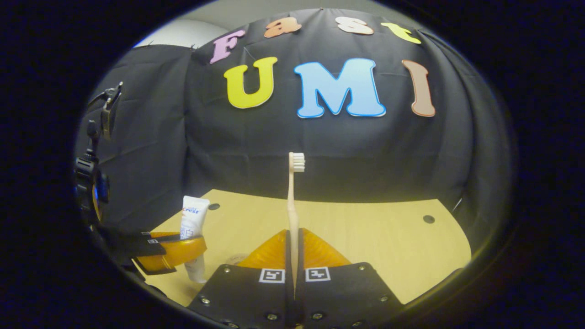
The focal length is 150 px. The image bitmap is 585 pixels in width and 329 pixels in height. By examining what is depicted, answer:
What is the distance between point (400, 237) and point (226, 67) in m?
1.267

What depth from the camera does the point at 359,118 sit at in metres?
0.526

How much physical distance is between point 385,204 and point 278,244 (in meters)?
0.569

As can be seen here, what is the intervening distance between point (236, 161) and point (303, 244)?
77.4 cm

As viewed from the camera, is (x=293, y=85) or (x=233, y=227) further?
(x=293, y=85)

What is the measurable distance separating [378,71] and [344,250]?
773mm

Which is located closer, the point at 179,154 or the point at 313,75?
the point at 313,75

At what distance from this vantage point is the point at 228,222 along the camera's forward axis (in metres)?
0.458

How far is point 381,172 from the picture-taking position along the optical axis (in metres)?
0.558

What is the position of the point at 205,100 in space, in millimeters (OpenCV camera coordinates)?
(-566, -494, 722)

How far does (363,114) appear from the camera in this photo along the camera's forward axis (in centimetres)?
51.3

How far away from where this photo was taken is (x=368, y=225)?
408mm

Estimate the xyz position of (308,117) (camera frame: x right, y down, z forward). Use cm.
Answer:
(6.5, -25.2, 60.5)

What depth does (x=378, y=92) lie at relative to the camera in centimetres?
45.2

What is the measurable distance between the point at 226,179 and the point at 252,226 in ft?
1.700

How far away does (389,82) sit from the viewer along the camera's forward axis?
1.350 feet

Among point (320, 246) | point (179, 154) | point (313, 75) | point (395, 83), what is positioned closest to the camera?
point (320, 246)

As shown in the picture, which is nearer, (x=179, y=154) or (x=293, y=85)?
(x=293, y=85)

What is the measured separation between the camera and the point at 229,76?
0.651 meters

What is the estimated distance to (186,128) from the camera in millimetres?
787

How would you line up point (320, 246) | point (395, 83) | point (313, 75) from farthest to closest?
point (313, 75), point (395, 83), point (320, 246)

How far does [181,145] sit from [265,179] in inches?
26.38

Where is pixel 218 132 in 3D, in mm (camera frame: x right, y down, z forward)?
(-449, -243, 776)
